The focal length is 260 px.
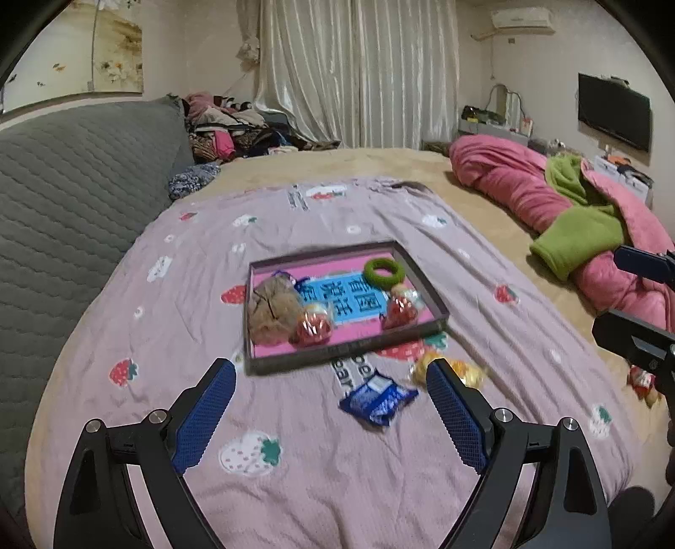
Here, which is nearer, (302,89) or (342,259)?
(342,259)

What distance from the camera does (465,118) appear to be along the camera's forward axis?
2349 mm

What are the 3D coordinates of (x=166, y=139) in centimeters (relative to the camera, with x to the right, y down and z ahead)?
(-88.9, -80.1, 100.9)

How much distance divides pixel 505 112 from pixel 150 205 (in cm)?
393.0

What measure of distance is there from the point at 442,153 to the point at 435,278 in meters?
1.48

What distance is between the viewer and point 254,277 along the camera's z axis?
1.634 ft

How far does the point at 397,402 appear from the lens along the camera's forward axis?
277 mm

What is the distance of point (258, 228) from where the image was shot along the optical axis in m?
0.64

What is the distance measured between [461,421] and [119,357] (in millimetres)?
489

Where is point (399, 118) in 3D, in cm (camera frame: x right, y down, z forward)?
(72.5, -186.6, 233.3)

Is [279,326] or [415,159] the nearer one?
[279,326]

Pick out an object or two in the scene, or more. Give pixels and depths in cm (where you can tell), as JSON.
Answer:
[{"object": "grey quilted headboard", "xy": [63, 190]}, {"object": "blue snack packet", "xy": [378, 401], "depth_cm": 27.9}, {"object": "brown net pouch", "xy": [270, 308]}, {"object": "shallow pink-lined tray", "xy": [344, 353], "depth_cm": 36.1}, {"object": "yellow snack packet", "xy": [469, 373], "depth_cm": 28.3}, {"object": "green ring", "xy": [383, 273]}]

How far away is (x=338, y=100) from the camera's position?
210.3 centimetres

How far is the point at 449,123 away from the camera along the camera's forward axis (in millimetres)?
2451

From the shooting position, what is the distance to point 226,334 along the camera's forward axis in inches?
15.41

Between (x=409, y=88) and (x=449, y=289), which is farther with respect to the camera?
(x=409, y=88)

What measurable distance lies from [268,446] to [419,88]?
3211 millimetres

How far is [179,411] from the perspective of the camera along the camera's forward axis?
7.2cm
